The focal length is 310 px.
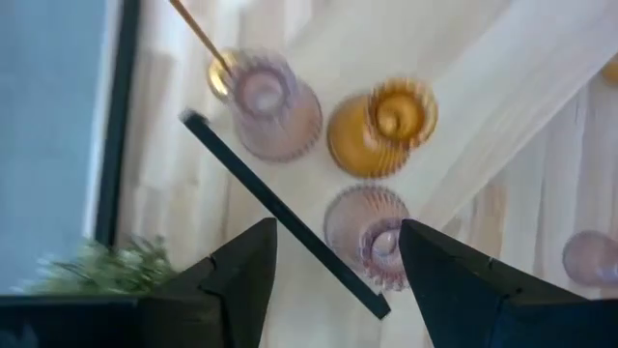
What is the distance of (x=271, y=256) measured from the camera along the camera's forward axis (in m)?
0.10

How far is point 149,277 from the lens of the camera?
255mm

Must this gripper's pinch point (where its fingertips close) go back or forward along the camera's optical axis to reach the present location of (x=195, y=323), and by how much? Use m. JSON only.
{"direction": "back", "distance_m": 0.062}

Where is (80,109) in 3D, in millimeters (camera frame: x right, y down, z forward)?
(-307, -89, 410)

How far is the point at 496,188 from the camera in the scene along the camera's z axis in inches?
15.73

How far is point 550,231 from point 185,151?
48.2 cm

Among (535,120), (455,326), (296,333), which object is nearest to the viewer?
(455,326)

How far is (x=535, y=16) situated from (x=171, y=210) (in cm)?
43.5

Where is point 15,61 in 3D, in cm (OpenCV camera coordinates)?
(-39.3, -15.3, 41.1)

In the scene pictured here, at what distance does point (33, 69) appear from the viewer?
16.18 inches

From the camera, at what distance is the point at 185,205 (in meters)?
0.40

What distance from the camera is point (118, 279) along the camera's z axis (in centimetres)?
25.0

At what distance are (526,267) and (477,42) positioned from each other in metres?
0.30

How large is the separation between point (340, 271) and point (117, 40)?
0.41 m

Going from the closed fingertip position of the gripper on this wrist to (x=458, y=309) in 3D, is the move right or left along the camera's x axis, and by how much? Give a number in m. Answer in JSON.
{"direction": "right", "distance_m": 0.024}

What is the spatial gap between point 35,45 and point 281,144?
40.5cm

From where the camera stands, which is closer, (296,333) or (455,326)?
(455,326)

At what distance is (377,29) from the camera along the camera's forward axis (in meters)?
0.26

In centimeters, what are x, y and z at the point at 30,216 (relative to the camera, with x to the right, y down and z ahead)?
(-37.3, 5.2, 41.0)

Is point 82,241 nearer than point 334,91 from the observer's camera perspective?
No

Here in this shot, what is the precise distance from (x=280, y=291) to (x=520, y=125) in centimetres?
32.0

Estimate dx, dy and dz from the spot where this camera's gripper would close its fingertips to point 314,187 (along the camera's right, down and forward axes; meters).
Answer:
(-0.008, -0.011, 0.147)

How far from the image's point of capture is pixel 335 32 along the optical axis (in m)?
0.26

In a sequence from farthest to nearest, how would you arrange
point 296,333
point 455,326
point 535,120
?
1. point 296,333
2. point 535,120
3. point 455,326

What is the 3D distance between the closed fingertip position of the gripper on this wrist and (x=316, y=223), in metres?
0.15

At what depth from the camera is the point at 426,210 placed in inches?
10.04

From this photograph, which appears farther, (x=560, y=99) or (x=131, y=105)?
(x=131, y=105)
